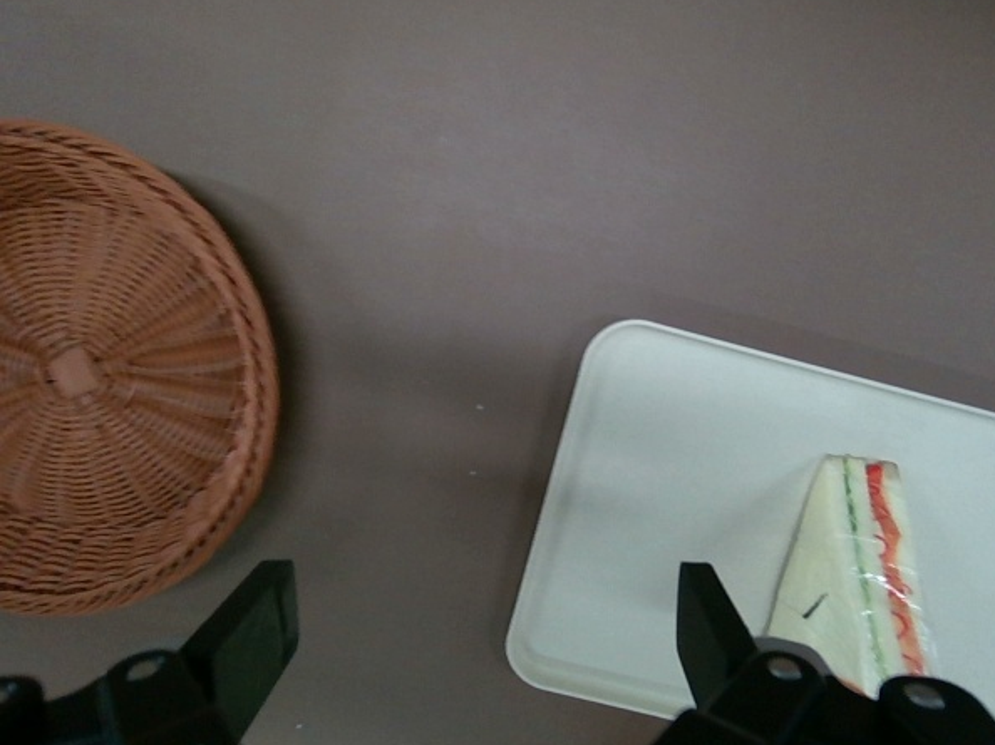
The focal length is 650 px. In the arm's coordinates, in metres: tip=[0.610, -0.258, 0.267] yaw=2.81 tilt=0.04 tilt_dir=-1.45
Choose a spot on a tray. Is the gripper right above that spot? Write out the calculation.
Tray: pixel (670, 488)
Going straight down, the gripper lands at: (527, 391)
Error right in the image ≈ 0.094 m
Error up in the image ≈ -0.066 m
Image right, in the arm's axes = (cos(yaw), sin(yaw)) = (cos(2.81), sin(2.81)) = (-0.946, 0.326)
Image up, in the arm's axes = (-sin(yaw), cos(yaw)) = (-0.326, -0.946)
Move = error right · image right + error up · image up = 0.094 · (-0.946, 0.326) + (-0.066) · (-0.326, -0.946) = (-0.067, 0.093) m
New position = tip + move = (0.610, -0.258) + (-0.067, 0.093) = (0.543, -0.165) m
Length of the move = √((-0.067)² + 0.093²) = 0.115 m
Lined up (within 0.02 m)? 0.115 ≥ 0.02, so no
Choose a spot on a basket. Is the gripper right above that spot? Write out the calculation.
Basket: pixel (118, 372)
Going straight down, the gripper lands at: (527, 391)
Error right in the image ≈ -0.265 m
Error up in the image ≈ 0.017 m
Image right, in the arm's axes = (cos(yaw), sin(yaw)) = (cos(2.81), sin(2.81)) = (-0.946, 0.326)
Image up, in the arm's axes = (-sin(yaw), cos(yaw)) = (-0.326, -0.946)
Move = error right · image right + error up · image up = -0.265 · (-0.946, 0.326) + 0.017 · (-0.326, -0.946) = (0.245, -0.102) m
New position = tip + move = (0.610, -0.258) + (0.245, -0.102) = (0.855, -0.360) m
Length of the move = √(0.245² + (-0.102)²) = 0.265 m
Lined up (within 0.02 m)? 0.265 ≥ 0.02, so no
